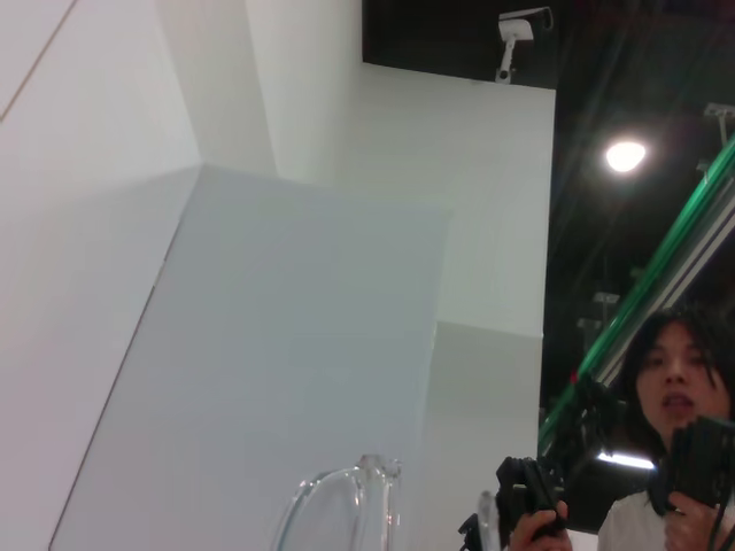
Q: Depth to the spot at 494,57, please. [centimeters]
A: 267.5 cm from the camera.
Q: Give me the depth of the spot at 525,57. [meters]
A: Maybe 2.662 m.
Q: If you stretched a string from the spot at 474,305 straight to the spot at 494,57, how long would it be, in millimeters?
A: Looks like 1086 mm.
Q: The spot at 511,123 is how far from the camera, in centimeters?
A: The spot at 511,123 sits about 257.7 cm away.
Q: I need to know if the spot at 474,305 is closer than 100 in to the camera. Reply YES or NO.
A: YES
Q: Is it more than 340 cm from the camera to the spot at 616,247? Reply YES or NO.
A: YES
